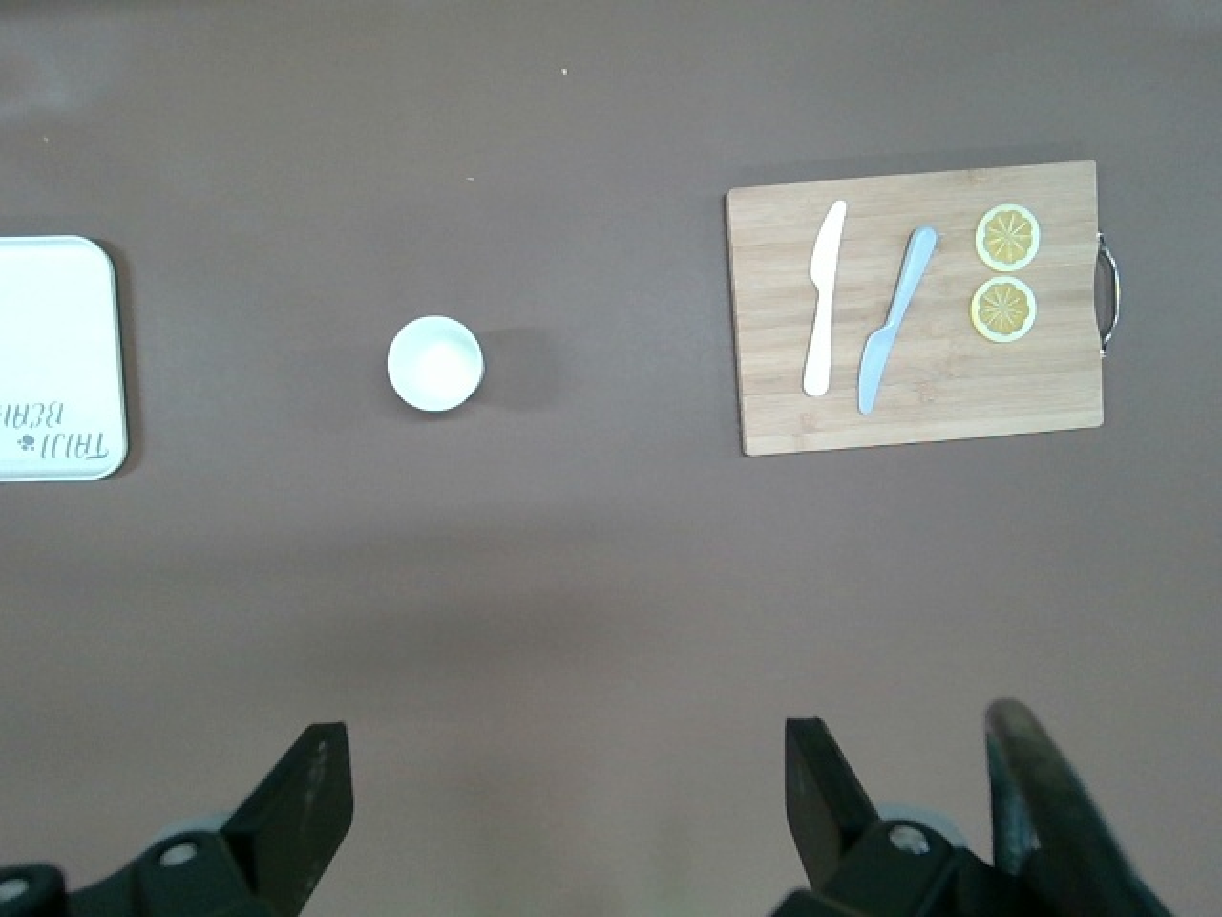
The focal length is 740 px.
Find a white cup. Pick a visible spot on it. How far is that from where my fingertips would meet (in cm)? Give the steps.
Where the fingertips would meet: pixel (566, 730), depth ≈ 16.4 cm
White cup: pixel (434, 362), depth ≈ 60.4 cm
Forward = object depth - fingertip depth = 60.4 - 16.4 = 44.0 cm
Right of the fingertips ≈ -13.7 cm
Down from the fingertips ≈ -14.1 cm
Distance = sqrt(forward^2 + right^2 + down^2) = sqrt(44.0^2 + (-13.7)^2 + (-14.1)^2) = 48.2 cm
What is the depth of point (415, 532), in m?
0.689
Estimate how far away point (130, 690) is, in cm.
70.0
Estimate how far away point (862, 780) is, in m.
0.706
